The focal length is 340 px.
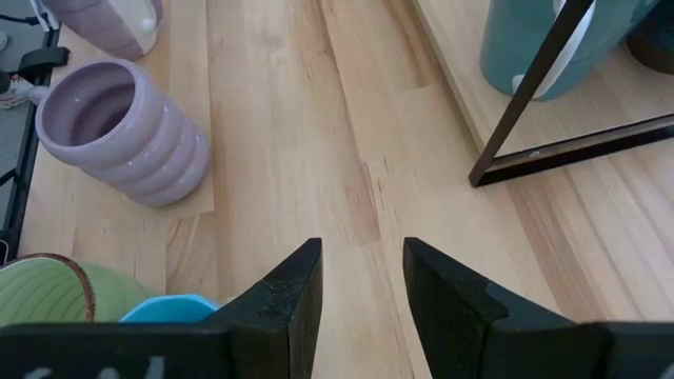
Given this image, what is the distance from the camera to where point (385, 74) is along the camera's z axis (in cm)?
34.4

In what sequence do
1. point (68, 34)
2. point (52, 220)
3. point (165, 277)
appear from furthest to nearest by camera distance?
point (68, 34)
point (52, 220)
point (165, 277)

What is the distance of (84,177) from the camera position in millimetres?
344

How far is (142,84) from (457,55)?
0.245 metres

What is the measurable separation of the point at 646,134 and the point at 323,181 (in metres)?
0.271

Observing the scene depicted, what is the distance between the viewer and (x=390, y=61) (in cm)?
35.0

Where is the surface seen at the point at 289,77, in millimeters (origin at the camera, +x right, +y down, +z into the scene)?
(-49, -120, 359)

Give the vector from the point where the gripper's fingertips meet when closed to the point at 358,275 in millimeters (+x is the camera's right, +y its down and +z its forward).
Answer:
(8, 47, 162)

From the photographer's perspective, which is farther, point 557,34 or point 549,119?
point 549,119

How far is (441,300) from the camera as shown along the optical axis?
0.256ft

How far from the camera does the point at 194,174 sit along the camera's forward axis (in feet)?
0.988

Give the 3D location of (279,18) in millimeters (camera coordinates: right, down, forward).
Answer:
(-64, -201, 395)

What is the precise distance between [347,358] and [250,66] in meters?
0.303

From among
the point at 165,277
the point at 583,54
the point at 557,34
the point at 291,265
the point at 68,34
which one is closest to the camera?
the point at 291,265

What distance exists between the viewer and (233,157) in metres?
0.330

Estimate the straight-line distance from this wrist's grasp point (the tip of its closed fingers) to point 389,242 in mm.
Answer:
174

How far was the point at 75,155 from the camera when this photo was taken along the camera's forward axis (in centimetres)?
22.5

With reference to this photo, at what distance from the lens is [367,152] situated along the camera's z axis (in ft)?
1.028

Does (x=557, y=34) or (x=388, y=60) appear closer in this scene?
(x=557, y=34)

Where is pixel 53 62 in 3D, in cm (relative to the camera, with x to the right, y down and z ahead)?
(-33.9, -15.6, 40.8)

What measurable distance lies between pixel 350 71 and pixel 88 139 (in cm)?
24.1

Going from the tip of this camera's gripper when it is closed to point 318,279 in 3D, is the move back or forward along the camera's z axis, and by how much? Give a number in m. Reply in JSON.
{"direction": "back", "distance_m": 0.020}

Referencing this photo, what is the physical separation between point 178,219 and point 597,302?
342 millimetres

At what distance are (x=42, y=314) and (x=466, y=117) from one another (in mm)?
331

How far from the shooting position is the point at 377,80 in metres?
0.343

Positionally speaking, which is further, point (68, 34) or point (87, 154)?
point (68, 34)

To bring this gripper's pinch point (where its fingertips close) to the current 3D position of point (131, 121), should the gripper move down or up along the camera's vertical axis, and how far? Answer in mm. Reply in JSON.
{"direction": "up", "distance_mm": 66}
